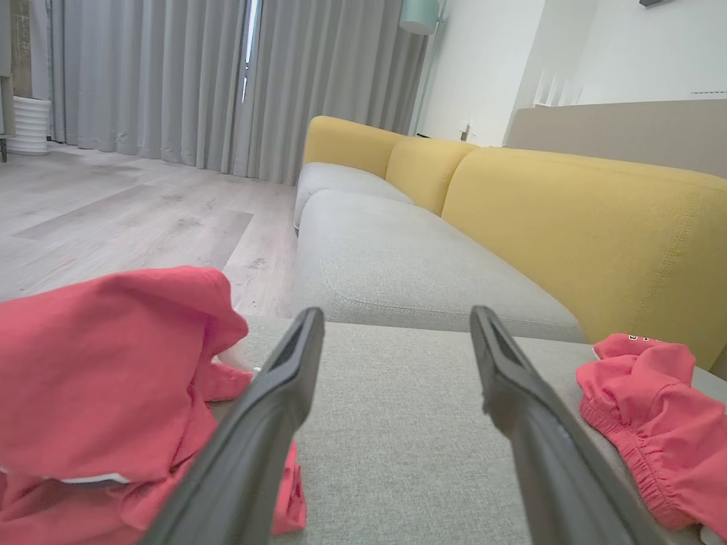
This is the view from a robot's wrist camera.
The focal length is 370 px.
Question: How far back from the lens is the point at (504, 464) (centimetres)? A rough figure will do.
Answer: 25

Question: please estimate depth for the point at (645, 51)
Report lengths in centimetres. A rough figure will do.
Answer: 137

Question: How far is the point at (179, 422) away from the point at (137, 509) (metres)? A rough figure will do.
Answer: 0.04

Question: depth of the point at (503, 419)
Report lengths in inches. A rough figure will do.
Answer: 3

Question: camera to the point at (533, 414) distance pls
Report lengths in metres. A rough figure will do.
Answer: 0.07

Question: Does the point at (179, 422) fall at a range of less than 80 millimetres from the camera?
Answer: no

